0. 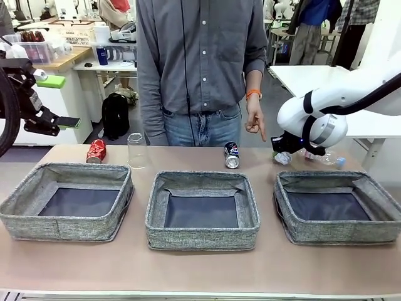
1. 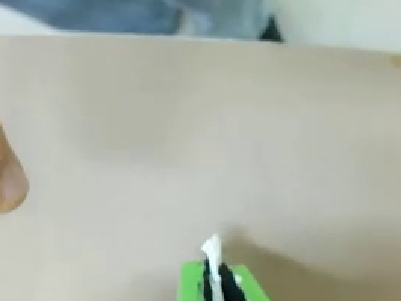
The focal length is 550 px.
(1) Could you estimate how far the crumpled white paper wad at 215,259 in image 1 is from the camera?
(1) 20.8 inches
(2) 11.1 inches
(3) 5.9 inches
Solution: (3) 5.9 inches
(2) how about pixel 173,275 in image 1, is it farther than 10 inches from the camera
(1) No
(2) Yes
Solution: (1) No
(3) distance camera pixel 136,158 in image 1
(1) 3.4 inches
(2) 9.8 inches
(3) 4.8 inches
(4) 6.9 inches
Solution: (4) 6.9 inches
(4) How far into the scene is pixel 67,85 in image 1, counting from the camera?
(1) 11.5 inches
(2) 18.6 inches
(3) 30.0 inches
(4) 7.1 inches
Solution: (4) 7.1 inches
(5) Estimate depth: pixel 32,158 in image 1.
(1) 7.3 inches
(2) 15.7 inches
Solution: (1) 7.3 inches
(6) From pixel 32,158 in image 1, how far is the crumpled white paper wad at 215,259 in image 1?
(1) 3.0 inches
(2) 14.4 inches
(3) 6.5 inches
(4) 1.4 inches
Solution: (1) 3.0 inches
